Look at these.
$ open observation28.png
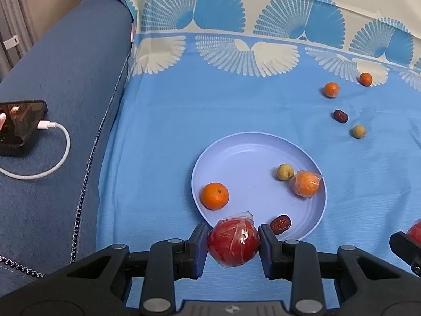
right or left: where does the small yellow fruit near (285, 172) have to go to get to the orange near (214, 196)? left
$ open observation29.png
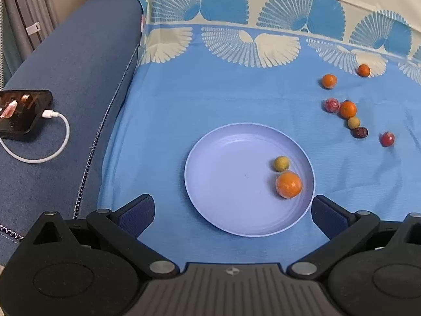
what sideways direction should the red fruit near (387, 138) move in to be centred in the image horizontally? left
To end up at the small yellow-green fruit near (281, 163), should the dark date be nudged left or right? left
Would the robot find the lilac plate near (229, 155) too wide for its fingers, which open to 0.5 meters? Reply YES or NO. NO
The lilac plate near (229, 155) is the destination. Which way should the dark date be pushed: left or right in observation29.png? left
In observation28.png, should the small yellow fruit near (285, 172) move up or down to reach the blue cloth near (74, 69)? up
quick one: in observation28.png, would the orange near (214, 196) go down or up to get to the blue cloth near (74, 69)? up
